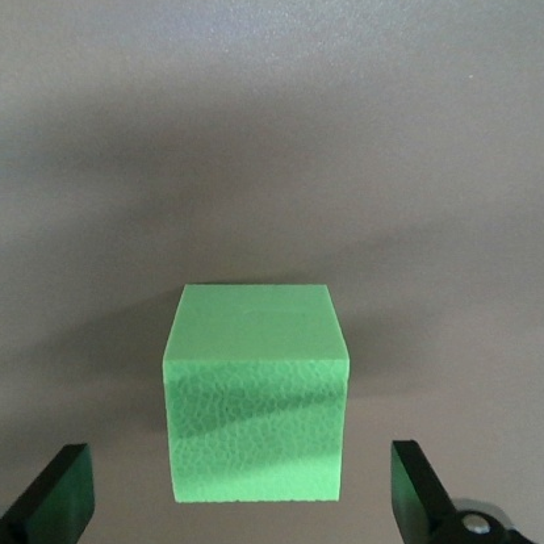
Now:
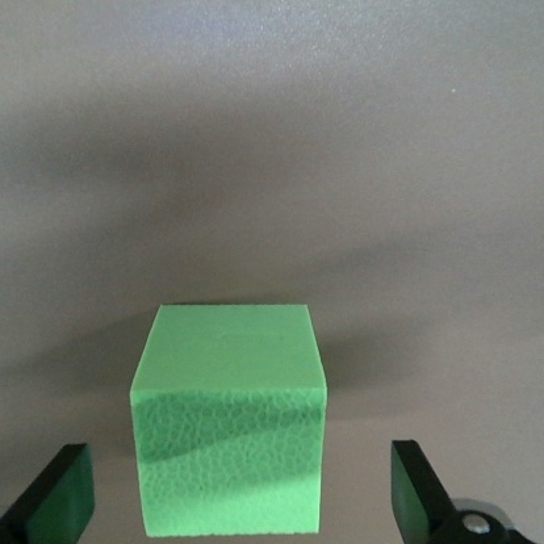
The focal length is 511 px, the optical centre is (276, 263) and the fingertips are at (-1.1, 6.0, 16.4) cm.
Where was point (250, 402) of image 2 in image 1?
[277, 372]
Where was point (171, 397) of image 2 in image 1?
[201, 367]
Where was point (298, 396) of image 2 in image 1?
[322, 366]
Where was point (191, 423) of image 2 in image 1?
[219, 393]
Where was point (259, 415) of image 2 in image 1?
[285, 385]
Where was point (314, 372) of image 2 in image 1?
[337, 345]
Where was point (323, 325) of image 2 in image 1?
[342, 305]
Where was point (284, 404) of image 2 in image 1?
[309, 374]
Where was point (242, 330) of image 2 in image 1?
[265, 307]
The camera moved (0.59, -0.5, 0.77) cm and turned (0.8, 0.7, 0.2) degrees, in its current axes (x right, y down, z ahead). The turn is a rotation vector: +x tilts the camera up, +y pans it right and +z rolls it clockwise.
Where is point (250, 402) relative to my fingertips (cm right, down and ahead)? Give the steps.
Same point in image 1: (277, 372)
Lens distortion: small
Corrected for the turn = (277, 372) rotated by (-0.8, -0.7, -0.2) degrees = (271, 379)
Disparity in y = 379 - 402 = -23 px
Pixels from centre = 379 - 263 = 116 px
Depth = (focal length * move down - pixels from centre * move ahead) / disparity = (511 * (-0.5) - 116 * 0.77) / (-23) = (-255.5 - 89.32) / (-23) = -344.82 / (-23) = 15.0 cm
Right of the camera = (x - centre x) * depth / focal length = (250 - 276) * 15.0 / 511 = -0.8 cm
Down from the camera = (y - centre y) * depth / focal length = (402 - 263) * 15.0 / 511 = 4.1 cm
From the fingertips = (right, down, depth) - fingertips = (-0.8, 4.1, 15.0) - (-1.1, 6.0, 16.4) = (0.3, -1.9, -1.4) cm
Between the fingers? no
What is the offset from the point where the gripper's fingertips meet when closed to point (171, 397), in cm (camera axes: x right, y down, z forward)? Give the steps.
Same point in image 1: (201, 367)
Lens distortion: small
Corrected for the turn = (201, 367) rotated by (-0.8, -0.7, -0.2) degrees = (195, 375)
Disparity in x = 195 - 171 = 24 px
Pixels from centre = 195 - 276 = -81 px
Depth = (focal length * move right - pixels from centre * move ahead) / disparity = (511 * 0.59 - (-81) * 0.77) / 24 = (301.49 - (-62.37)) / 24 = 363.86 / 24 = 15.2 cm
Right of the camera = (x - centre x) * depth / focal length = (171 - 276) * 15.2 / 511 = -3.1 cm
Down from the camera = (y - centre y) * depth / focal length = (397 - 263) * 15.2 / 511 = 4.0 cm
From the fingertips = (right, down, depth) - fingertips = (-3.1, 4.0, 15.2) - (-1.1, 6.0, 16.4) = (-2.0, -2.0, -1.2) cm
Between the fingers? no
